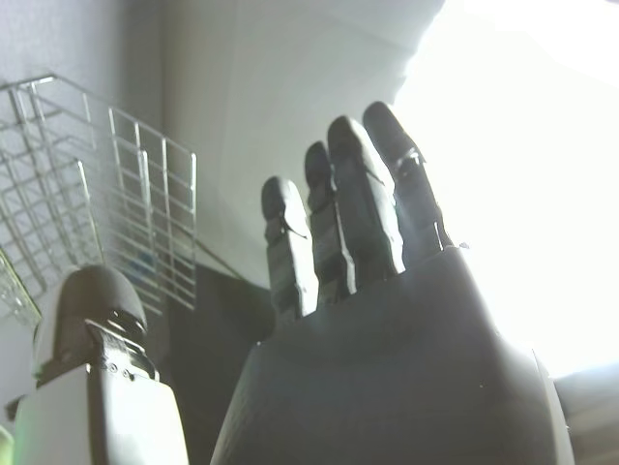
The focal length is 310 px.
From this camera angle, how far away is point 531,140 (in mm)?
322

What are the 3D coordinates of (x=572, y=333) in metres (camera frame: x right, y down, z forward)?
(0.390, 0.147, 0.494)

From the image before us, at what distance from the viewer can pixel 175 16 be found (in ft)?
1.075

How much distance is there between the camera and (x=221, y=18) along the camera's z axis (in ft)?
1.049

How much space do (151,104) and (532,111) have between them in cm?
41.1

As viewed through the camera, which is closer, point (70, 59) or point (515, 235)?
point (70, 59)

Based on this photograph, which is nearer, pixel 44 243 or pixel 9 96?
pixel 9 96

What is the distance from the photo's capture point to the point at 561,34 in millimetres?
267

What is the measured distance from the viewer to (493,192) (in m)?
0.361

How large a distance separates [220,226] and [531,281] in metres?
0.451

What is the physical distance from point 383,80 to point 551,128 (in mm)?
175

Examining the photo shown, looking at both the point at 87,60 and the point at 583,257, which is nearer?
the point at 87,60

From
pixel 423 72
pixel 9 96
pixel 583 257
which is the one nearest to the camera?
pixel 9 96

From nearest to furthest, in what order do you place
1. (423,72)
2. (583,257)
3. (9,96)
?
(9,96)
(423,72)
(583,257)

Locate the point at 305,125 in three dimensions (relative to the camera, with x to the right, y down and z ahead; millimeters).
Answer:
(-26, -132, 357)

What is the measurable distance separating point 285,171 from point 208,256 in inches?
8.35

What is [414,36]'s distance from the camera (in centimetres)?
29.1

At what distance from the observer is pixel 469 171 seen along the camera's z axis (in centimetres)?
35.1

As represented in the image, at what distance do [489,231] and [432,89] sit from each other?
0.612 ft

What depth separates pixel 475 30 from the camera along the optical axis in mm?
279

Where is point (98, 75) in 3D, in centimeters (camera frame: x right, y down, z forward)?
(-21.1, -15.3, 28.4)

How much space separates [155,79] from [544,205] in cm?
46.7

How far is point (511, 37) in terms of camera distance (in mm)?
276
